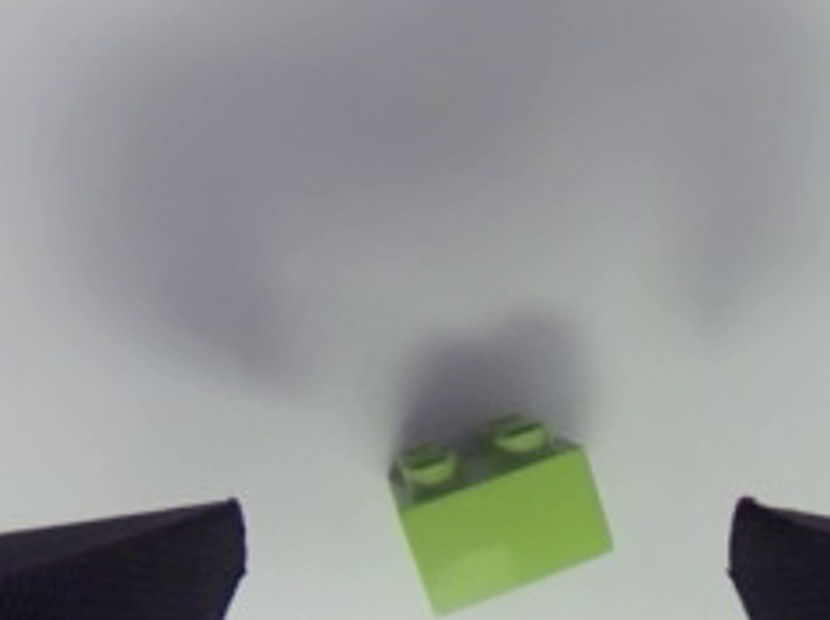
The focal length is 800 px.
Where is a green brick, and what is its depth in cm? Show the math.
Position in the image: (499, 516)
Opposite edges: (409, 536), (591, 475)
Size in the image = √((591 − 409)² + (536 − 475)²) = 192 px
Actual size ≈ 3.1 cm
Depth = focal length × actual size ÷ size in the image = 800 × 3.1 ÷ 192 = 12.9 cm
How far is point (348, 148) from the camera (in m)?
0.152
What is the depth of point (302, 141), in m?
0.150
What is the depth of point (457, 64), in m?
0.156
